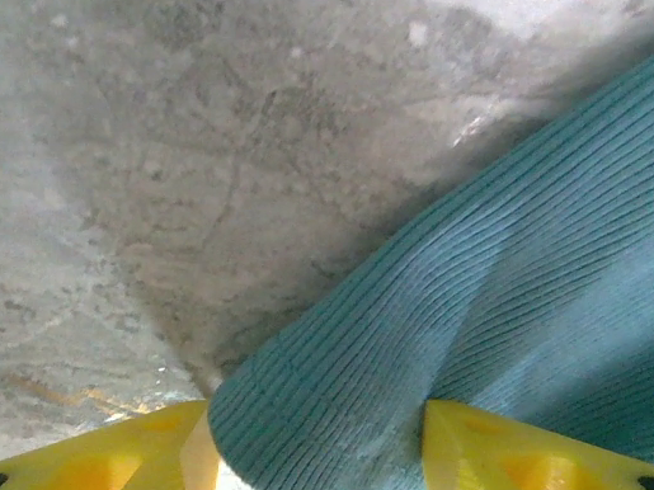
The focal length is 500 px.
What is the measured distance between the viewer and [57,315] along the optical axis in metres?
0.076

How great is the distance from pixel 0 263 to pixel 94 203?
17 millimetres

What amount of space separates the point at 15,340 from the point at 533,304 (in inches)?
3.34

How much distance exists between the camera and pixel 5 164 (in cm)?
6.2

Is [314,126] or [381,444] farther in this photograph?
[381,444]

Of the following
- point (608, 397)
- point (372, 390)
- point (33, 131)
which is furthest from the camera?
point (608, 397)

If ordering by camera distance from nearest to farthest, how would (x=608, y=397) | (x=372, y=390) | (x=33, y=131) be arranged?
(x=33, y=131), (x=372, y=390), (x=608, y=397)

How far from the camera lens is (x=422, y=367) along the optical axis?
0.086 metres

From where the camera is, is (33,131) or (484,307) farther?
(484,307)

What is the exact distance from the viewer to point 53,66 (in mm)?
56

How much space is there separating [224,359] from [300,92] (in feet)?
0.158

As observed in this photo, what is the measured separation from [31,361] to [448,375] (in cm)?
7.2

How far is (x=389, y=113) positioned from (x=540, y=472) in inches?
2.16

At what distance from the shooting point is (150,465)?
2.60 inches

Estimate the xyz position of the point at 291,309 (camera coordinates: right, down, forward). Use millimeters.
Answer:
(-6, 10, 82)

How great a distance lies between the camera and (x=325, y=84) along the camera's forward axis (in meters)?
0.062

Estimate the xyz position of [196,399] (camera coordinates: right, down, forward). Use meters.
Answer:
(-0.024, 0.028, 0.091)

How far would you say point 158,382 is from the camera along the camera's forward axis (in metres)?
0.087

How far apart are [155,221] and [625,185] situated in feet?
0.222

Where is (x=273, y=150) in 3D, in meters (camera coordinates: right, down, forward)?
(-0.007, -0.013, 0.066)

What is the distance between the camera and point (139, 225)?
69mm

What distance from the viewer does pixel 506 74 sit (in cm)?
6.4
